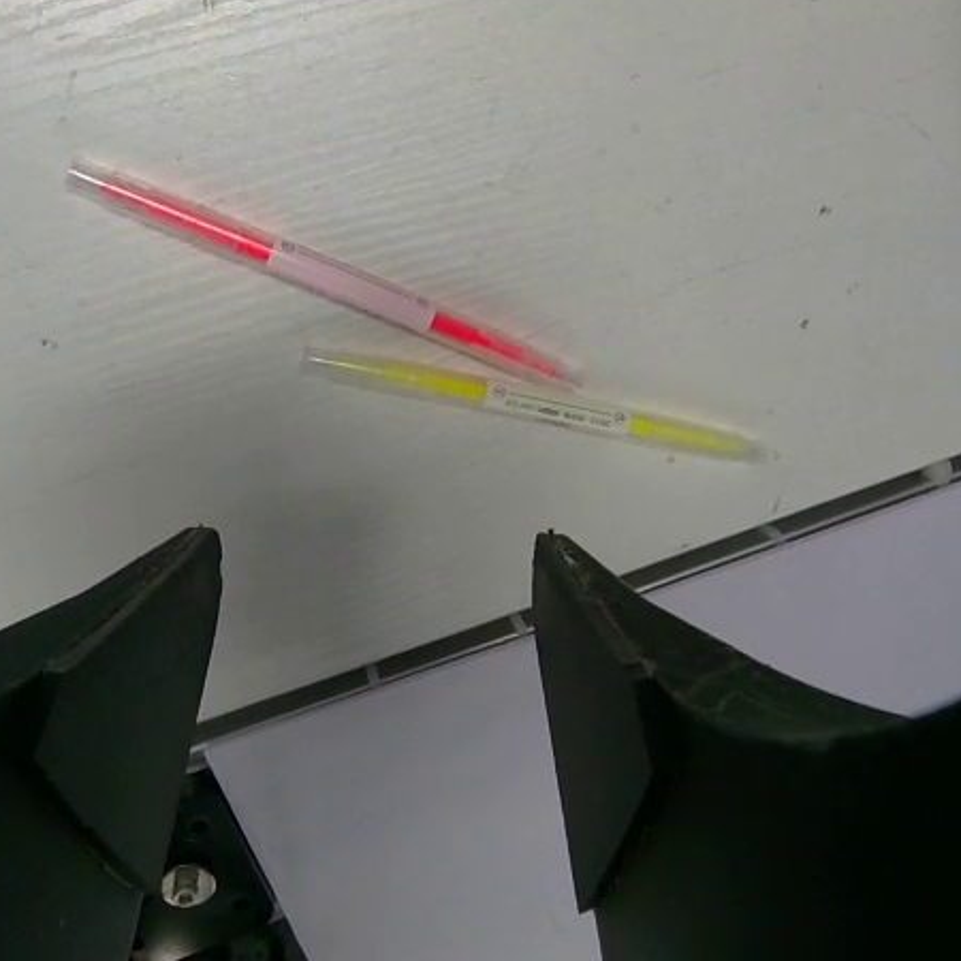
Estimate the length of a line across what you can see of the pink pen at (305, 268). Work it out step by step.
Real span ≈ 15.2 cm
Edges: (70, 173), (574, 377)
Span in pixels = √((574 − 70)² + (377 − 173)²) = 544 px
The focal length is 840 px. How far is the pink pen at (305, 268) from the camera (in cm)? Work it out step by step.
Depth = focal length × real span ÷ span in pixels = 840 × 15.2 ÷ 544 = 23.5 cm
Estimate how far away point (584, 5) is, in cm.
22.2
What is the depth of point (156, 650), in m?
0.113
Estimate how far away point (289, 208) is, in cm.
22.8
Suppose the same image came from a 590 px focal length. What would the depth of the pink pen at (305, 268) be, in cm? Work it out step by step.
Depth = focal length × real span ÷ span in pixels = 590 × 15.2 ÷ 544 = 16.5 cm
